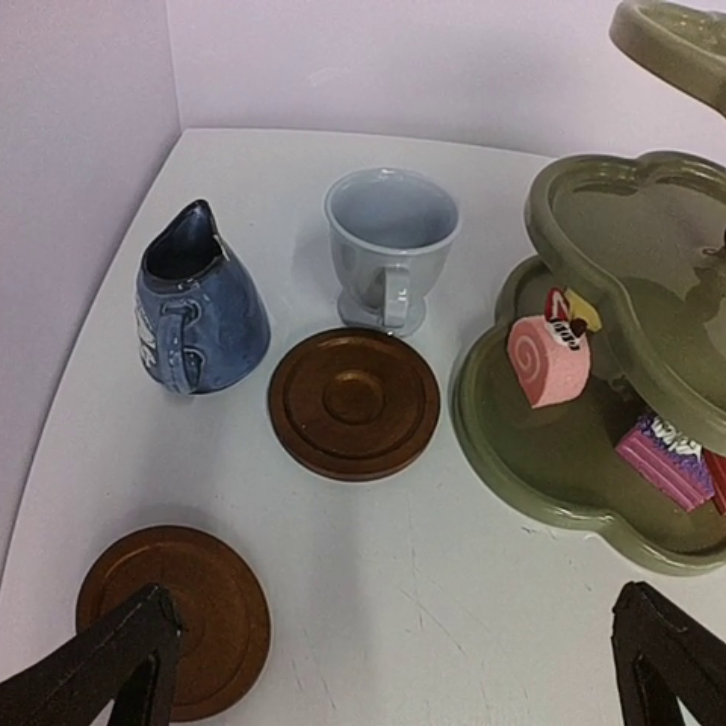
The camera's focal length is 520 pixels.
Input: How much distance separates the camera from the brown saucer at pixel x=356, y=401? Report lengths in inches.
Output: about 12.9 inches
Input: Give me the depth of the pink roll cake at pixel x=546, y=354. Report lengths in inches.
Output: about 12.3 inches
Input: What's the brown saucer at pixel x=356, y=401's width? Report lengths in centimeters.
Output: about 10.7 centimeters
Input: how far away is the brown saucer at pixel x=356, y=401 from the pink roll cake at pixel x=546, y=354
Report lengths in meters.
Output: about 0.124 meters
